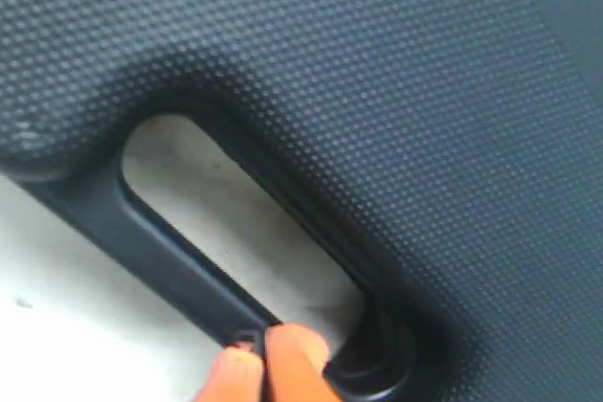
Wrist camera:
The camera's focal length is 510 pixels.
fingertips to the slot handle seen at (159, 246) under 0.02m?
no
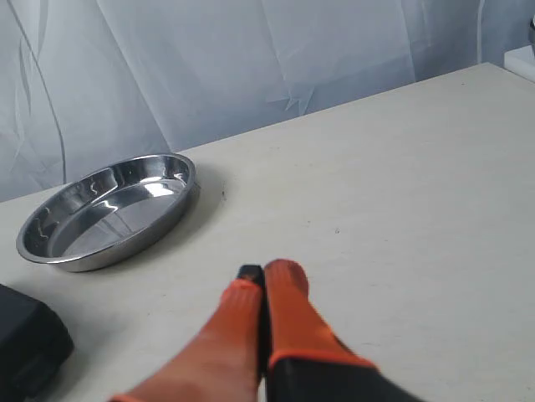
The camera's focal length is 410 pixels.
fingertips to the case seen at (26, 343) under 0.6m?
yes
